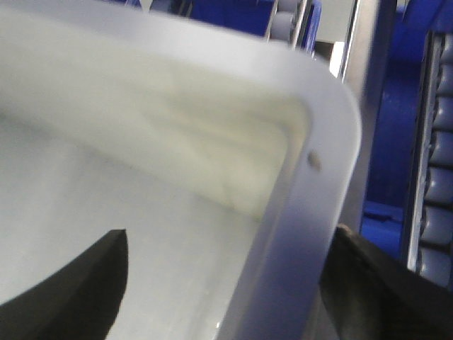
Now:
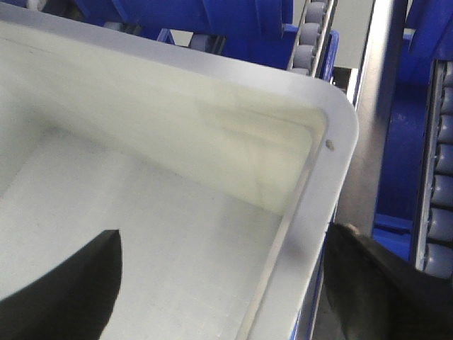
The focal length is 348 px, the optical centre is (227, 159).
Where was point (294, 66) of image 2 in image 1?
[270, 38]
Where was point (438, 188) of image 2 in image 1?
[433, 183]
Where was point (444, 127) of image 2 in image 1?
[441, 111]
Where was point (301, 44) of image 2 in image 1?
[279, 11]
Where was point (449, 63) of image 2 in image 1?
[447, 36]
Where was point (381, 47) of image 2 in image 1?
[371, 16]
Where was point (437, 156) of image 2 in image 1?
[431, 145]
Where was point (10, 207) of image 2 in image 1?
out of view
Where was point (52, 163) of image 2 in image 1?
out of view
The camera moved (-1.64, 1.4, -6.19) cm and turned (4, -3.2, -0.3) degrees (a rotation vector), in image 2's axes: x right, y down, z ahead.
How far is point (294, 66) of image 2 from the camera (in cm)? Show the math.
Same point in image 1: (270, 38)
Lens distortion: small
Corrected for the turn = (270, 38) rotated by (-4, 3.2, 0.3) degrees = (289, 64)
Disparity in x = 289 - 294 = -5 px, too small to triangulate
Depth by eye ≈ 44.3 cm
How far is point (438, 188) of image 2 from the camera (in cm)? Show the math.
Same point in image 1: (433, 183)
Lens distortion: small
Corrected for the turn = (433, 183) rotated by (-4, 3.2, 0.3) degrees = (462, 210)
Disparity in x = 462 - 438 = 24 px
Pixels from centre = 462 - 227 = 235 px
Depth = (focal length · move right - pixels from centre · move ahead) / disparity = (348 · (-1.64) - 235 · (-6.19)) / 24 = (-570.72 - (-1454.65)) / 24 = 883.93 / 24 = 36.8 cm
